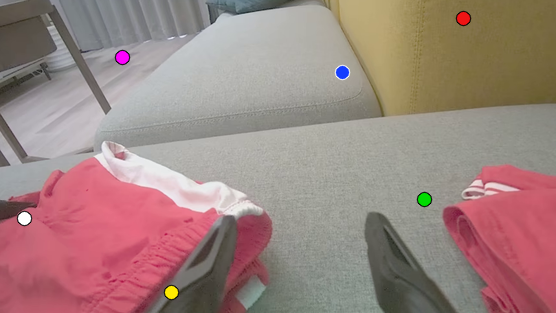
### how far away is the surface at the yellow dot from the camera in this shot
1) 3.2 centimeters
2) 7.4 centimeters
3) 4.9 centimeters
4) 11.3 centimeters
2

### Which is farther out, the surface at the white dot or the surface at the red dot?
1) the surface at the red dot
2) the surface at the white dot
1

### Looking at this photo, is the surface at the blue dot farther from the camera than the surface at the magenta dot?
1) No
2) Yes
1

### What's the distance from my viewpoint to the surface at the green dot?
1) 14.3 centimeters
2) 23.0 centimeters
2

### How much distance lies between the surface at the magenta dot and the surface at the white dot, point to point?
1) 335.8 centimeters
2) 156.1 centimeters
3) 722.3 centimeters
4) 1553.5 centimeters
1

